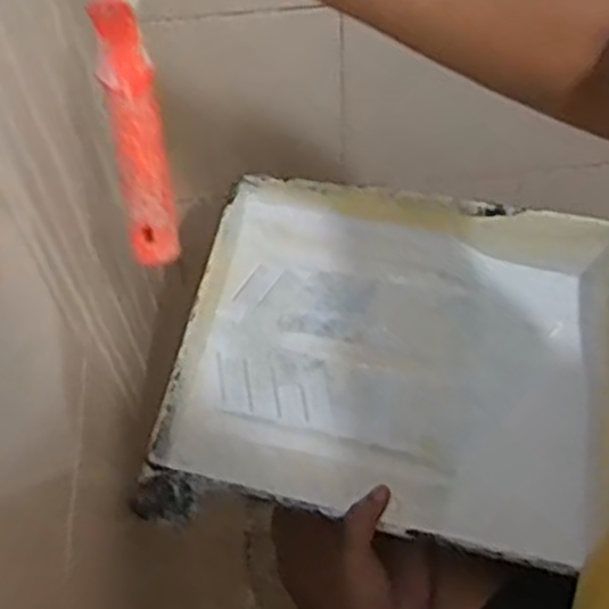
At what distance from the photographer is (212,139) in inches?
35.30

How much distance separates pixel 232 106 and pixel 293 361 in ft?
0.977

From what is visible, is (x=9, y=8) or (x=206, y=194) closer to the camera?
(x=9, y=8)

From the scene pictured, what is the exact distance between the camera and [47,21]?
0.544 metres

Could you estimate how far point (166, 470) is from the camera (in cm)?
63.4

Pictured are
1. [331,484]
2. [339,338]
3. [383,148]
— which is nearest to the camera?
[331,484]

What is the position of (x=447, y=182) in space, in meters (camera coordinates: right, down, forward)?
(0.150, -0.128, 0.920)

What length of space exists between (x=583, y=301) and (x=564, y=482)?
16.5 cm

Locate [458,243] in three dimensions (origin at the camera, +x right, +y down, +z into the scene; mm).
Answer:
(135, -54, 775)

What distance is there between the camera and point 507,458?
0.685 m

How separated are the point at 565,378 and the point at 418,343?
0.394 ft

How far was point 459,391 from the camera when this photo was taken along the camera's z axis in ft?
2.341

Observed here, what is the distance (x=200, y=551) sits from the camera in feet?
4.999

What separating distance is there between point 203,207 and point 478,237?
0.312 meters

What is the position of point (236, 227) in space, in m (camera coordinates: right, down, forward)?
(-0.059, -0.067, 0.760)

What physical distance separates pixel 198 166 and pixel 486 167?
0.296 meters

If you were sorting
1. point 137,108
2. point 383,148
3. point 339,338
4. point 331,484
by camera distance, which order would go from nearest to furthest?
point 137,108 < point 331,484 < point 339,338 < point 383,148

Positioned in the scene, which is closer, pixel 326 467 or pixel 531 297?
pixel 326 467

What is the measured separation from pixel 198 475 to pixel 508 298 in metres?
0.310

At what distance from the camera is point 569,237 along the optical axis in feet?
2.454

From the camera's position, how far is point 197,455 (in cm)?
65.8

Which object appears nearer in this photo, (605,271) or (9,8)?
(9,8)

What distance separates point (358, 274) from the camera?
76.2 cm
